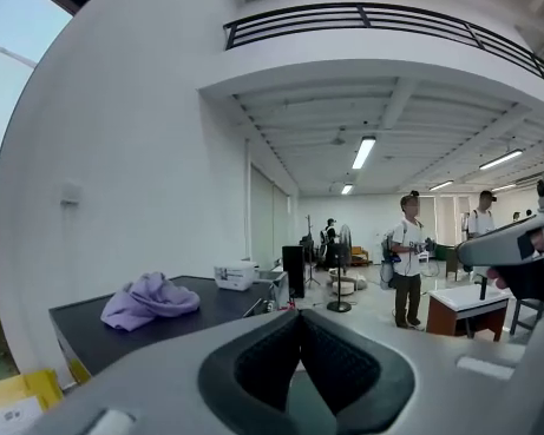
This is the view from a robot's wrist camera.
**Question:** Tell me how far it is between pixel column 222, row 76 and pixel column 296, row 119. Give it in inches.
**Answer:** 49.8 inches

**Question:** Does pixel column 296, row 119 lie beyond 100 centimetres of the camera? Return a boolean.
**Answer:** true

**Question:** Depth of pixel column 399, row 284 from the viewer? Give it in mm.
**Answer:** 1772 millimetres

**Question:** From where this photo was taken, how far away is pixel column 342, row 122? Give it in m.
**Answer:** 2.282 metres

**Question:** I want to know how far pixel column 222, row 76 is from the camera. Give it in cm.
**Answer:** 136.9 centimetres

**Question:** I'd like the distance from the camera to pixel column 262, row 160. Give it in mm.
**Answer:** 3187 millimetres

